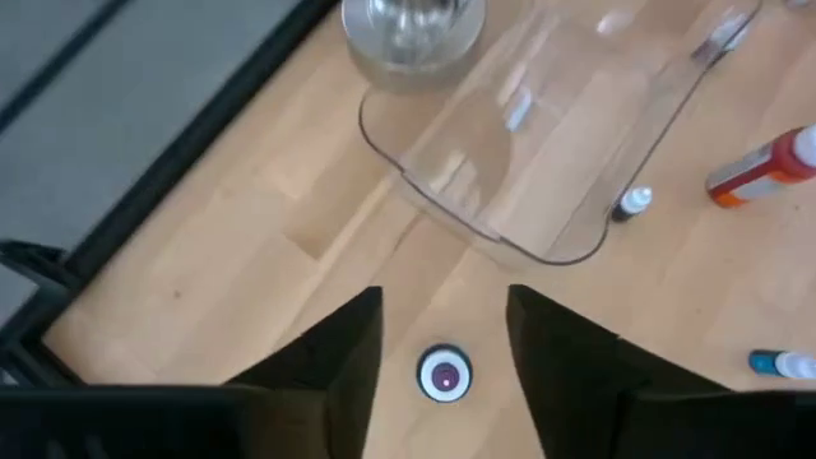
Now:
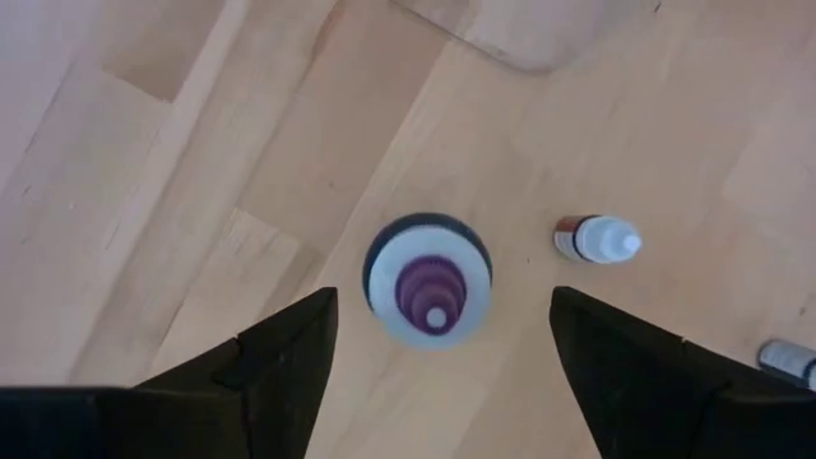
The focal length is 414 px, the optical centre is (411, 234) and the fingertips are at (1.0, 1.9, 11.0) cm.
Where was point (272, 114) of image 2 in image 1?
[369, 273]
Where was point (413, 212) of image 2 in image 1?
[437, 341]
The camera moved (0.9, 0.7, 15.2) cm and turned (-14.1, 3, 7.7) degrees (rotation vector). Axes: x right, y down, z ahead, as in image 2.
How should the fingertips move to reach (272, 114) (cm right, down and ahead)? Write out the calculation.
In image 1: (369, 273)
Lens distortion: small
Corrected for the turn = (369, 273) rotated by (14.1, -3, -7.7) degrees = (345, 178)
Shift in x = 345 - 272 = 73 px
Pixels from centre = 345 - 411 = -66 px
Depth = (focal length * move right - pixels from centre * move ahead) / shift = (414 * 0.9 - (-66) * 15.2) / 73 = (372.6 - (-1003.2)) / 73 = 1375.8 / 73 = 18.8 cm
Right of the camera = (x - centre x) * depth / focal length = (272 - 411) * 18.8 / 414 = -6.3 cm
Down from the camera = (y - centre y) * depth / focal length = (114 - 234) * 18.8 / 414 = -5.4 cm
From the fingertips = (right, down, depth) - fingertips = (-6.3, -5.4, 18.8) - (1.0, 1.9, 11.0) = (-7.3, -7.3, 7.8) cm
Between the fingers? no
